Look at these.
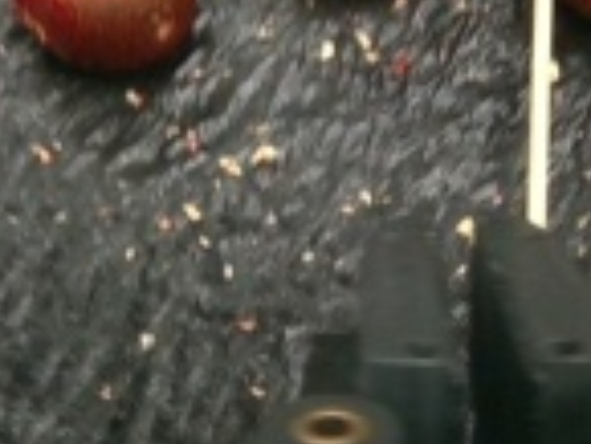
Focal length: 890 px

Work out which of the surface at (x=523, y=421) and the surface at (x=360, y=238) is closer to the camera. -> the surface at (x=523, y=421)
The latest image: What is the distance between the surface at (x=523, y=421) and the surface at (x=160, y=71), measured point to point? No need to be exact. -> approx. 4 in
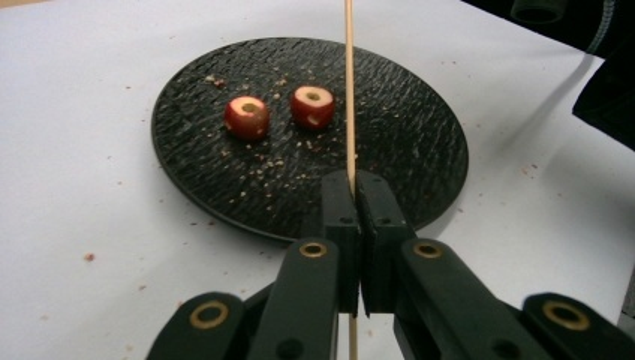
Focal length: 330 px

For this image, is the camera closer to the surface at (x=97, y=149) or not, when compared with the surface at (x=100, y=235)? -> nope
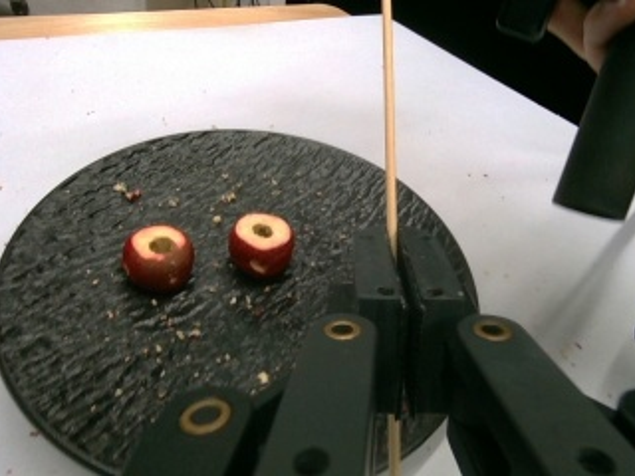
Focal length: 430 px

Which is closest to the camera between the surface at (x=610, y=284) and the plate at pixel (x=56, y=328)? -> the plate at pixel (x=56, y=328)
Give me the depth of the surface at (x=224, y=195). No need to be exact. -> approx. 10 in
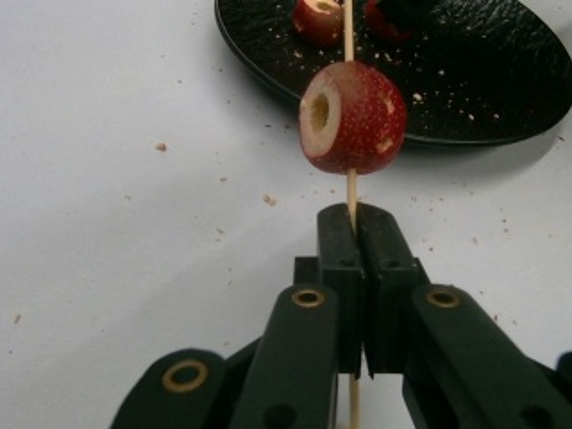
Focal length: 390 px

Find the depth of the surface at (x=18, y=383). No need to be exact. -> approx. 5 in
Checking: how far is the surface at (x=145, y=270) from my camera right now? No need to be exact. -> approx. 6 in
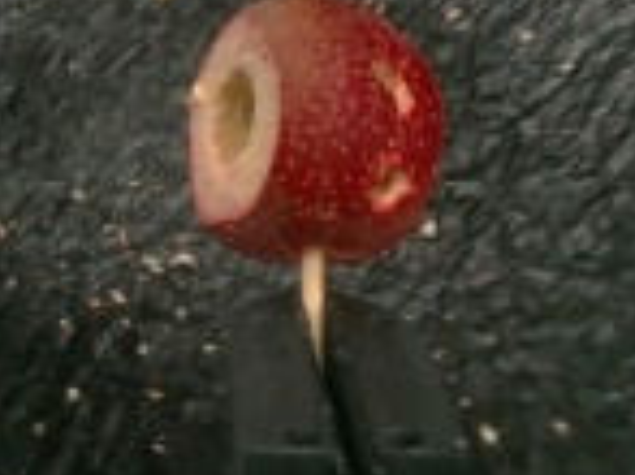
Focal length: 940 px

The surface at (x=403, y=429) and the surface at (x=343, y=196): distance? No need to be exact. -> approx. 1 in
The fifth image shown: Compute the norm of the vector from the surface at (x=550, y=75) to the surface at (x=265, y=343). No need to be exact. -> approx. 6 in
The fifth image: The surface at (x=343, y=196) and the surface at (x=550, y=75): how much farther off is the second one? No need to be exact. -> approx. 5 in
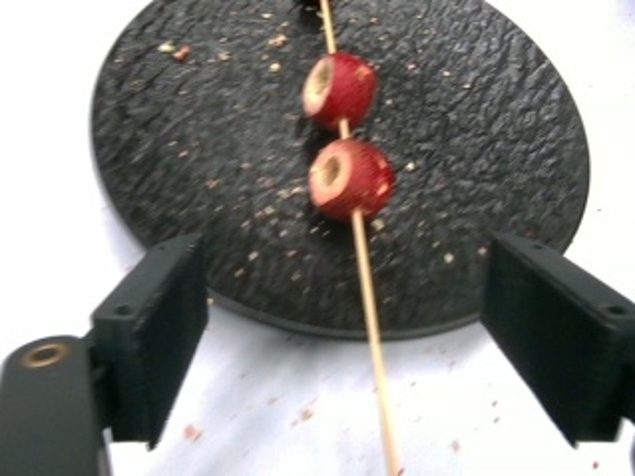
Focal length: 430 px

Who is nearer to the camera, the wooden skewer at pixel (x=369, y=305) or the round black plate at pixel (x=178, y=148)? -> the wooden skewer
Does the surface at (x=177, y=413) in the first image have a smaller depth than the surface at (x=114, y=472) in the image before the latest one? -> yep
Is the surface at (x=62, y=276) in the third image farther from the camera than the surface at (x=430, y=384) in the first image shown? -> yep
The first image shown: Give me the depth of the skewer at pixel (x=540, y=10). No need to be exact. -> approx. 6 in
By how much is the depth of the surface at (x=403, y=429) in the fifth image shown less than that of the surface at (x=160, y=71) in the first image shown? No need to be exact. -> 3 in
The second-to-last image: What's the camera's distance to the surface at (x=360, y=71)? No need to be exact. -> approx. 4 in
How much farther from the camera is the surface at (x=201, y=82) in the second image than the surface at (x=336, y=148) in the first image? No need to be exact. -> 4 in
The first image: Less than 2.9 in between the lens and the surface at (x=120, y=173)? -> nope
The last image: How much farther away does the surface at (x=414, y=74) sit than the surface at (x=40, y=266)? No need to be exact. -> approx. 2 in
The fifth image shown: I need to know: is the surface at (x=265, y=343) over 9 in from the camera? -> nope
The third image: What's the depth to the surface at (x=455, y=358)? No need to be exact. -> approx. 3 in
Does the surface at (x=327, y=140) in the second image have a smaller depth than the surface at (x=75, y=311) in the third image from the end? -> nope
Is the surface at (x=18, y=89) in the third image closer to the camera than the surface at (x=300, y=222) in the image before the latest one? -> nope
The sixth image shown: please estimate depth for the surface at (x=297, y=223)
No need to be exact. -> approx. 7 in
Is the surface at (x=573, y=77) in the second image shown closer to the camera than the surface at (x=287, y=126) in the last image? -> nope
